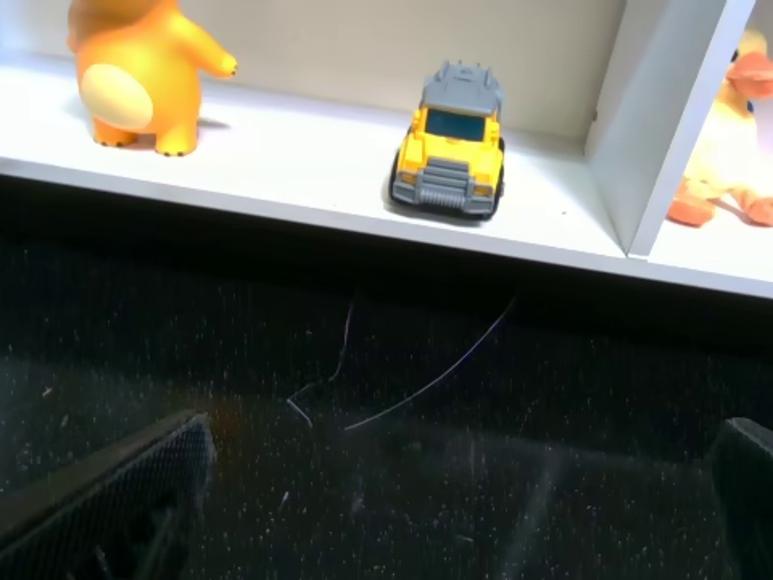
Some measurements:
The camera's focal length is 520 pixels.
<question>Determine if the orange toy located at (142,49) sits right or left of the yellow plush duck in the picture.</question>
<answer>Left.</answer>
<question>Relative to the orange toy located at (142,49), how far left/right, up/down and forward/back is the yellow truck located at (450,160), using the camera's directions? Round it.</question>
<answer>Right 17 cm, down 7 cm, back 1 cm.</answer>
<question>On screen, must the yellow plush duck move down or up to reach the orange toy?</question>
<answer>Up.</answer>
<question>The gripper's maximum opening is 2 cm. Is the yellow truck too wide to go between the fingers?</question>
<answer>Yes.</answer>
